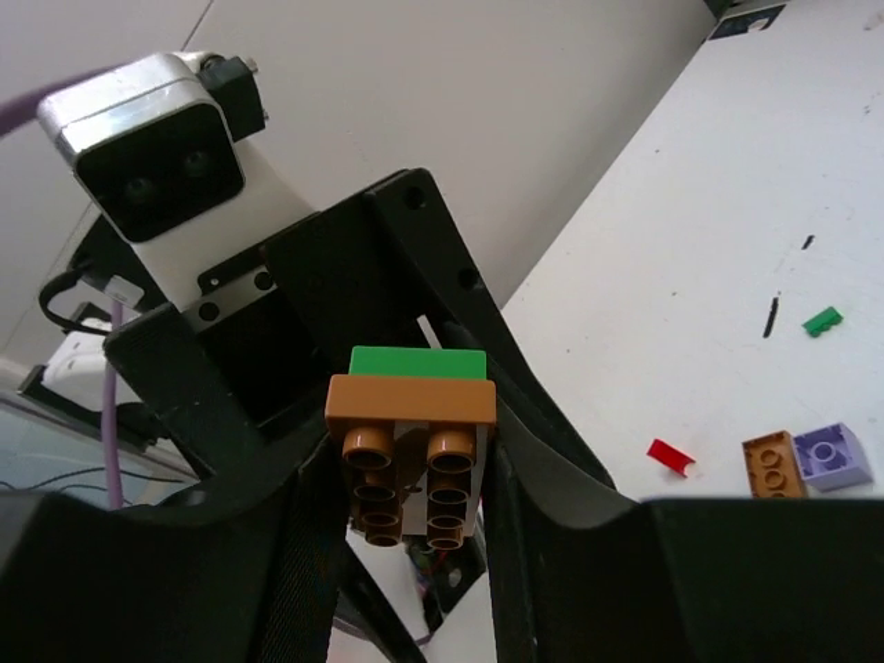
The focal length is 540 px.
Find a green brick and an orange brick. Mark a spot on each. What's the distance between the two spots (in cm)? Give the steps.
Green brick: at (419, 362), depth: about 12.6 cm
Orange brick: at (410, 402), depth: about 10.5 cm
Difference across the image: about 0.7 cm
Depth difference = 12.6 - 10.5 = 2.1 cm
Total distance = sqrt(difference across the image^2 + depth difference^2) = sqrt(0.7^2 + 2.1^2) = 2.2 cm
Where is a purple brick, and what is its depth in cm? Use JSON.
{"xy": [833, 453], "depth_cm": 33.5}
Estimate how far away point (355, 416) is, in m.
0.103
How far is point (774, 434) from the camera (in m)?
0.379
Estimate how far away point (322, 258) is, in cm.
18.4
